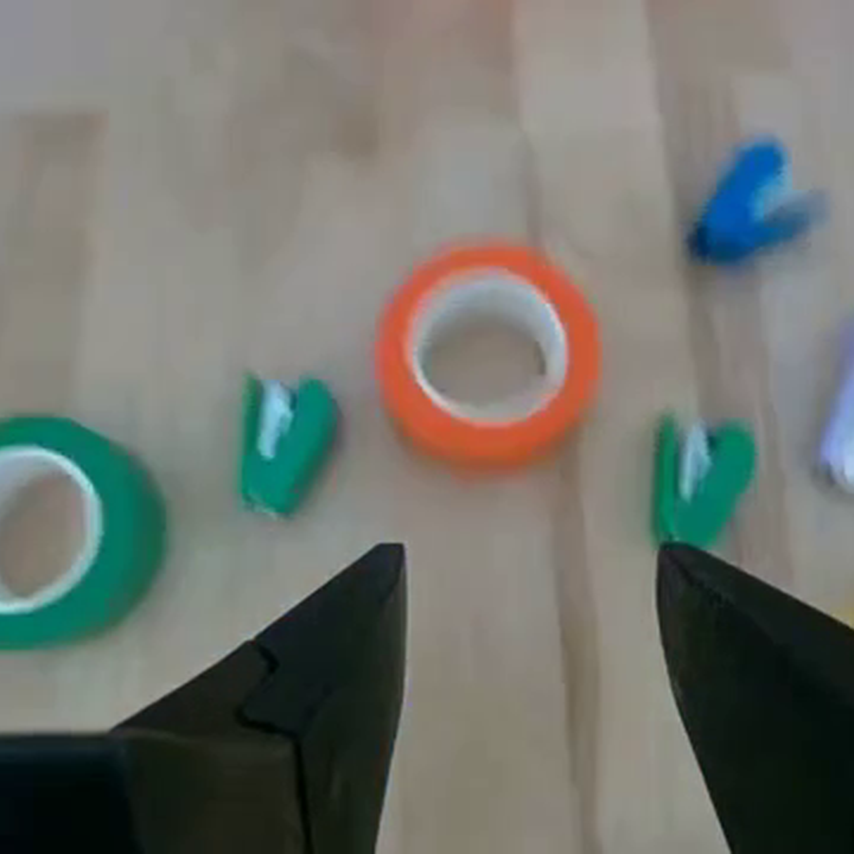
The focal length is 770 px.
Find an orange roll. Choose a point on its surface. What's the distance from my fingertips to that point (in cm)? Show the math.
Where the fingertips would meet: at (528, 568), depth ~ 11.0 cm
Orange roll: at (489, 281), depth ~ 21.3 cm
Ahead = object depth - fingertip depth = 21.3 - 11.0 = 10.3 cm
Right of the fingertips ~ -0.1 cm
Down from the fingertips ~ -6.2 cm
Distance = sqrt(ahead**2 + right**2 + down**2) = sqrt(10.3**2 + (-0.1)**2 + (-6.2)**2) = 12.0 cm
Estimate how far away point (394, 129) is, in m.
0.253
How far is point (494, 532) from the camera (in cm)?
22.0
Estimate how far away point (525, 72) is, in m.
0.259
